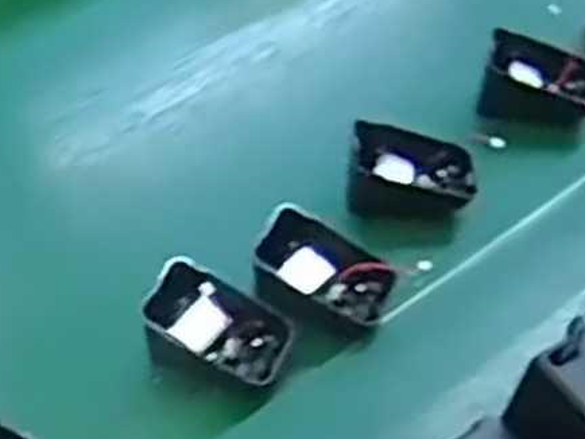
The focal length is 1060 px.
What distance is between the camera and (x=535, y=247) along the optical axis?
560mm

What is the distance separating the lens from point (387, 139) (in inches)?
23.65

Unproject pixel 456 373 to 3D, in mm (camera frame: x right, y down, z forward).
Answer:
(78, 75, 532)

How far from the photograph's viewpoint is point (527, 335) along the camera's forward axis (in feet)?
1.733

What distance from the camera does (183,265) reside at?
51.2 centimetres

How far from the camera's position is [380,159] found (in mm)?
595

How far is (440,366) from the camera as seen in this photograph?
1.748ft

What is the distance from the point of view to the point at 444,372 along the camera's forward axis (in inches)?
20.94

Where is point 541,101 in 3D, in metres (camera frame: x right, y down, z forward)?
(0.143, -0.069, 0.649)

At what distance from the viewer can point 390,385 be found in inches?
20.81

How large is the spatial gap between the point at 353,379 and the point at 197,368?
7.9 centimetres

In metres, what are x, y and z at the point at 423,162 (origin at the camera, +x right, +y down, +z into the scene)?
(0.071, -0.032, 0.607)

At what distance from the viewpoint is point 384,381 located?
1.736 ft
